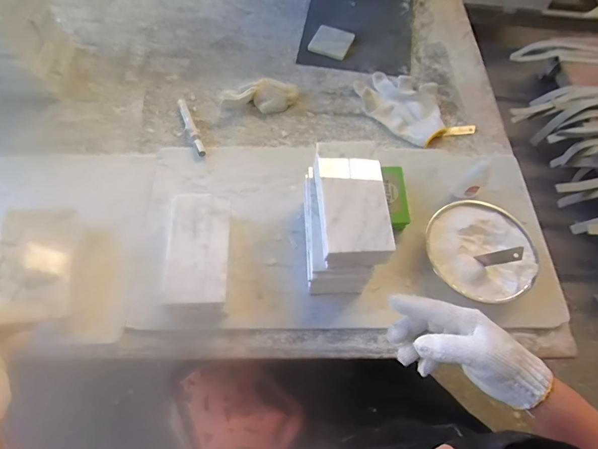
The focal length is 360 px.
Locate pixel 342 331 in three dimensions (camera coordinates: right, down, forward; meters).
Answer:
(0.059, 0.147, 0.495)

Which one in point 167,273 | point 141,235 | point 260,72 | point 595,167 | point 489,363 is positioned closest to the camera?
point 489,363

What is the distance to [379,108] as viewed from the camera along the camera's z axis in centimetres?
67.3

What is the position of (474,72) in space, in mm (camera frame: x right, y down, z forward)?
(358, -308, 739)

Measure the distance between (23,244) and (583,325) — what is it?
5.860 ft

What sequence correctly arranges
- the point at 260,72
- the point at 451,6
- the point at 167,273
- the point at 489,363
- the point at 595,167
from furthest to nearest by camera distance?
the point at 595,167 > the point at 451,6 > the point at 260,72 > the point at 167,273 > the point at 489,363

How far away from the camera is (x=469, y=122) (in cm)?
71.0

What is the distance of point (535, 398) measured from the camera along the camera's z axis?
35.7cm

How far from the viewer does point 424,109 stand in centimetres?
67.3

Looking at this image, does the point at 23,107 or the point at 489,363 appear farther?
the point at 23,107

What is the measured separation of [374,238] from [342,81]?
428 millimetres

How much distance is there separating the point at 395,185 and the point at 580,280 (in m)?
1.40

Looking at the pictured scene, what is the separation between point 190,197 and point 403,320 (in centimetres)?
31.9

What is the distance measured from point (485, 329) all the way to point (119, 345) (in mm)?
448

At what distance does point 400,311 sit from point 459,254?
5.90 inches

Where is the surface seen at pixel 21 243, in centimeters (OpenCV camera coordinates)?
(-32.9, 2.3, 43.1)

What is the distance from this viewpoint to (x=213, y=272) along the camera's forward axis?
1.511 feet

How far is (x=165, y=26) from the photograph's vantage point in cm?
76.2

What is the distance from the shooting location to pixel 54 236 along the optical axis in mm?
448

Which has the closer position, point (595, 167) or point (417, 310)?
point (417, 310)

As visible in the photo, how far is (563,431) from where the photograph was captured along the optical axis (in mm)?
355

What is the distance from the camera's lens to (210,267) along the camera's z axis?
0.46m

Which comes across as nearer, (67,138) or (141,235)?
(141,235)
